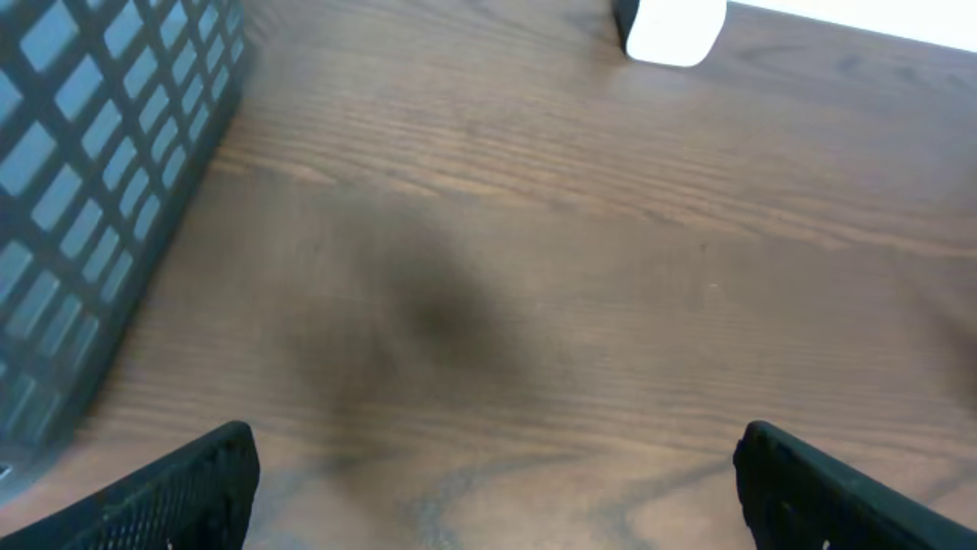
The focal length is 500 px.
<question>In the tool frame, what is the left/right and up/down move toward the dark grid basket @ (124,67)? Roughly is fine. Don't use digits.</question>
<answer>left six inches, up two inches</answer>
